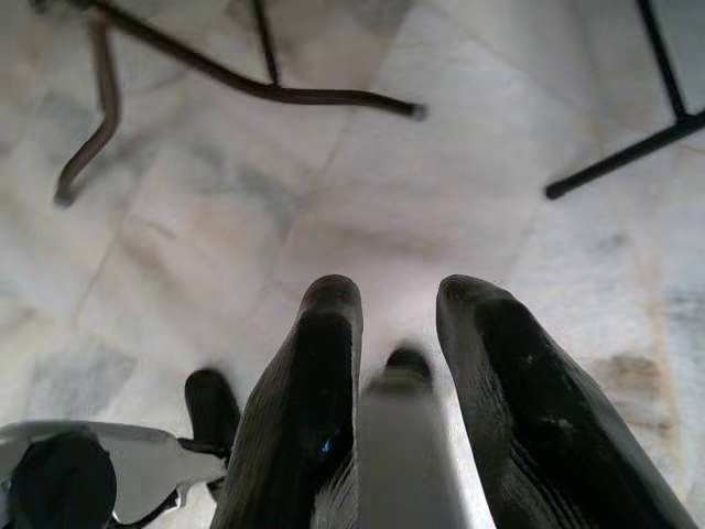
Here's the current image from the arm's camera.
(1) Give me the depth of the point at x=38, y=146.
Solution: 33.3 inches
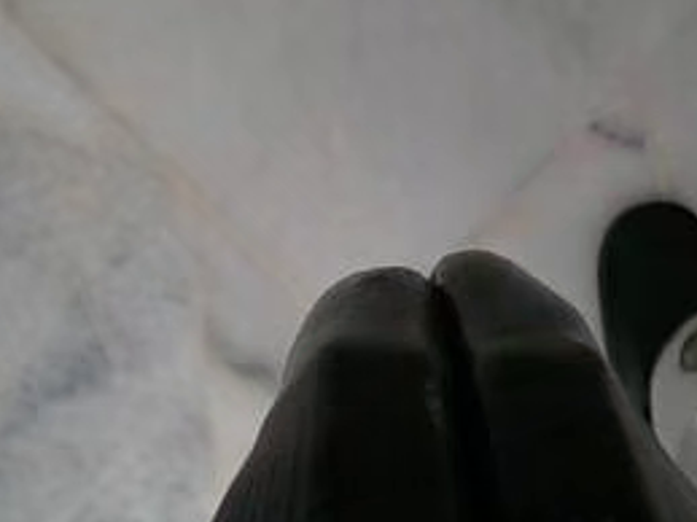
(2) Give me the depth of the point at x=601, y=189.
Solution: 25.1 inches
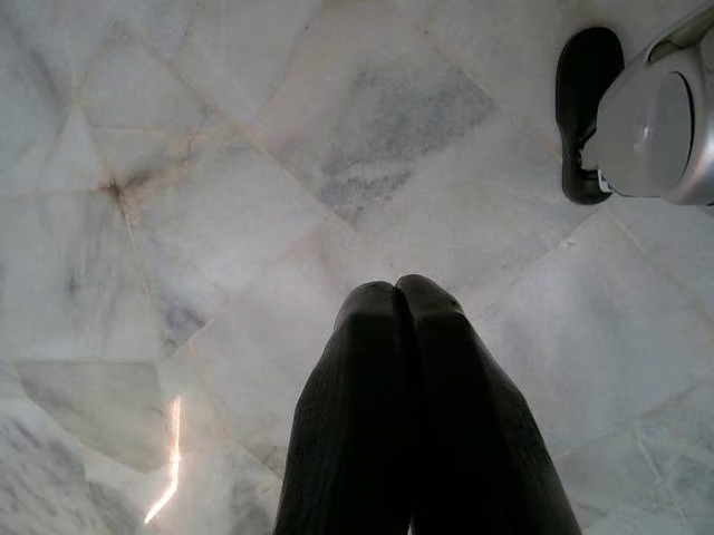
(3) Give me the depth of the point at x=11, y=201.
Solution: 32.6 inches
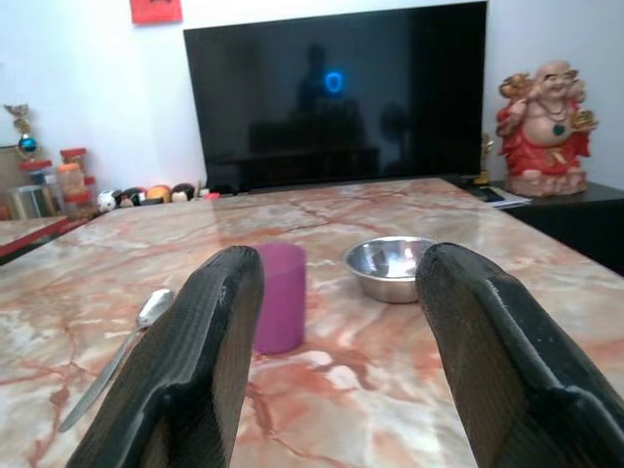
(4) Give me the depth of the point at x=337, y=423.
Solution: 10.7 inches
